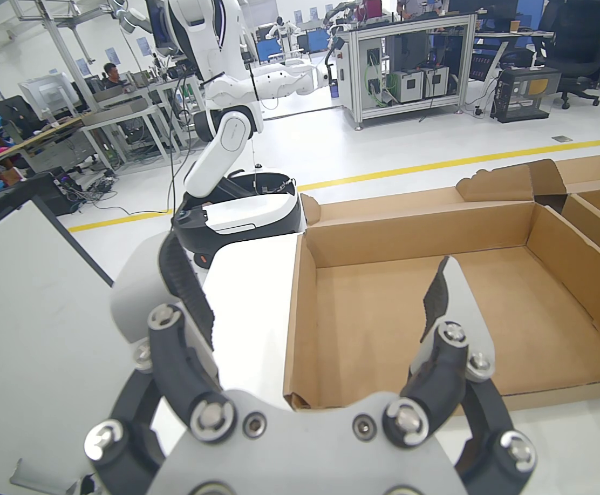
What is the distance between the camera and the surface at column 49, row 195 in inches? 95.3 in.
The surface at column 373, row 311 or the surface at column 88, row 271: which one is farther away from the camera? The surface at column 88, row 271.
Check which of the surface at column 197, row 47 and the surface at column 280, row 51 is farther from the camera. The surface at column 280, row 51.
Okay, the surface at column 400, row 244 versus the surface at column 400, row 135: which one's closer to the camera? The surface at column 400, row 244.
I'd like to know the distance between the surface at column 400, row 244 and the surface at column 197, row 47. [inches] 39.6 in.
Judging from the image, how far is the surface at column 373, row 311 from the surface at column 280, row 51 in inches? 234.0 in.
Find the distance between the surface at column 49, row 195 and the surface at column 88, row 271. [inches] 113.0 in.
